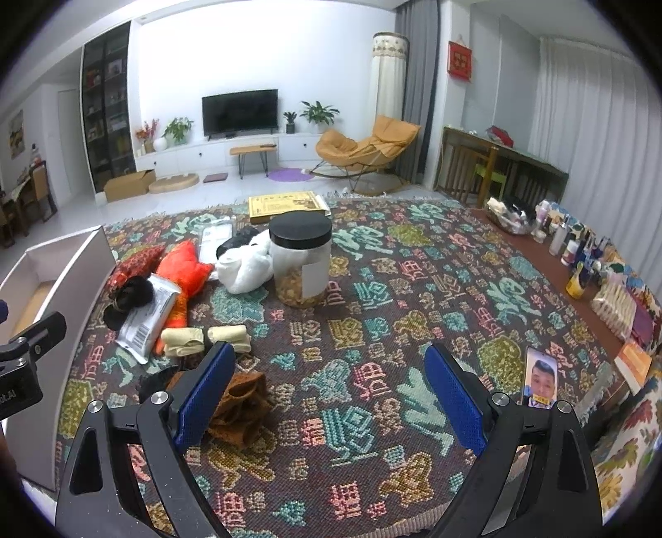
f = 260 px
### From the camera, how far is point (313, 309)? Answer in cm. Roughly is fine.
Approx. 38 cm

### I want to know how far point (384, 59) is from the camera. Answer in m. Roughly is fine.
Approx. 2.00 m

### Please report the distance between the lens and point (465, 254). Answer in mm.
Approx. 528 mm

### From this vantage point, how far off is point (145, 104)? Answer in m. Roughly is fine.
Approx. 2.02 m

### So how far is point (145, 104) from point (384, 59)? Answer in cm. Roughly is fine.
Approx. 287 cm

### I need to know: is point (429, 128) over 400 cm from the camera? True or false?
False

